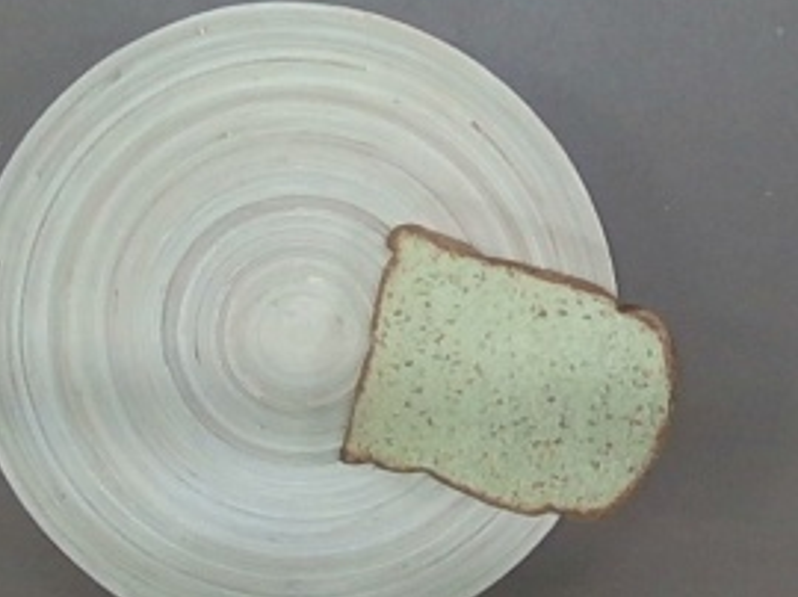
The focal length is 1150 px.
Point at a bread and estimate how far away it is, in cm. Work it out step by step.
Pixel: (515, 385)
Edges: (371, 340), (662, 427)
Size in the image = sqrt((662 - 371)^2 + (427 - 340)^2) = 304 px
Real size ≈ 13.9 cm
Depth = focal length * real size / size in the image = 1150 * 13.9 / 304 = 52.6 cm
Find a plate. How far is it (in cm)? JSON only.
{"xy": [181, 246], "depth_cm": 54.0}
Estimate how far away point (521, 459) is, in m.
0.523
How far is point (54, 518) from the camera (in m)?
0.543
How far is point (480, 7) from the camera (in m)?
0.531
